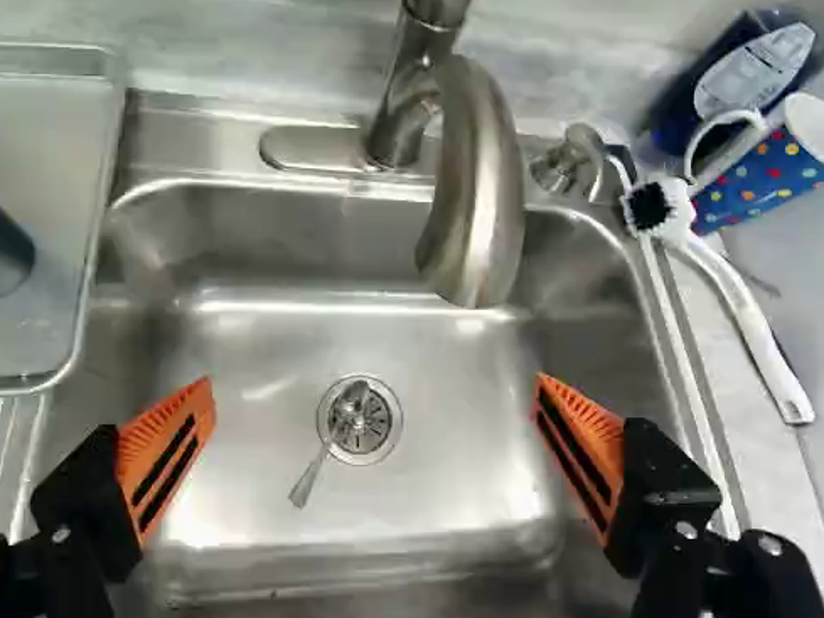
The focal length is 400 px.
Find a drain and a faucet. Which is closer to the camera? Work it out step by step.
Drain: at (359, 410), depth ≈ 54.0 cm
Faucet: at (467, 251), depth ≈ 17.9 cm
Compare the depths: 17.9 < 54.0
Closer to the camera: faucet
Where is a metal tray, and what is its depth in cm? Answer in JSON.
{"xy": [26, 115], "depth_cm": 36.8}
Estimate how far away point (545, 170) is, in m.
0.45
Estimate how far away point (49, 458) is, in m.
0.29
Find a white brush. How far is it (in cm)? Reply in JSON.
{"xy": [659, 209], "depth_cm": 41.5}
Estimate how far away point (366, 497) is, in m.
0.50
